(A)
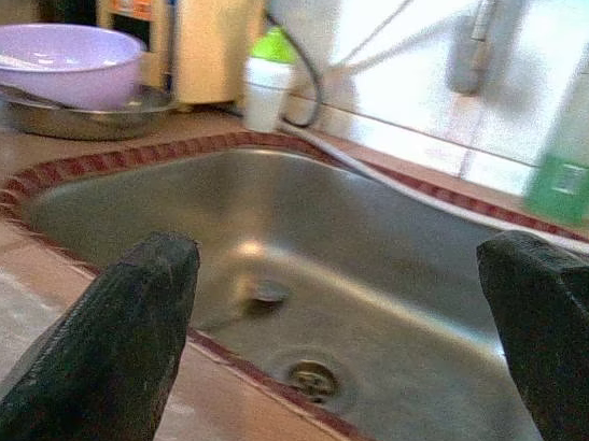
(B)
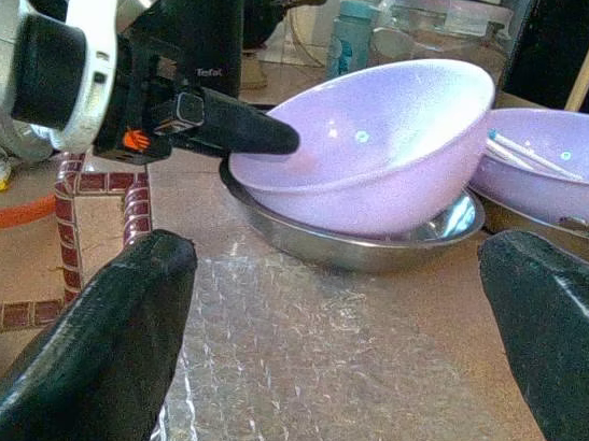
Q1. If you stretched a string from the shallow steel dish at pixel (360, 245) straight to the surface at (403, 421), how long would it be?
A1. About 8.0 centimeters apart.

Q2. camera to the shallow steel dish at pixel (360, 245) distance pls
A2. 20.7 centimeters.

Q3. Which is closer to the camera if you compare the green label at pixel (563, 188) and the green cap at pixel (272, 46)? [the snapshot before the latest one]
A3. The green label, I think.

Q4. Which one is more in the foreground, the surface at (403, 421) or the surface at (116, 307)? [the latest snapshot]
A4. The surface at (116, 307) is nearer.

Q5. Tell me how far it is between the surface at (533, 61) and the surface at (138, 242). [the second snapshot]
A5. It's about 49.1 centimeters.

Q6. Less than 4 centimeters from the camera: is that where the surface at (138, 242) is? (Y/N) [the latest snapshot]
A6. N

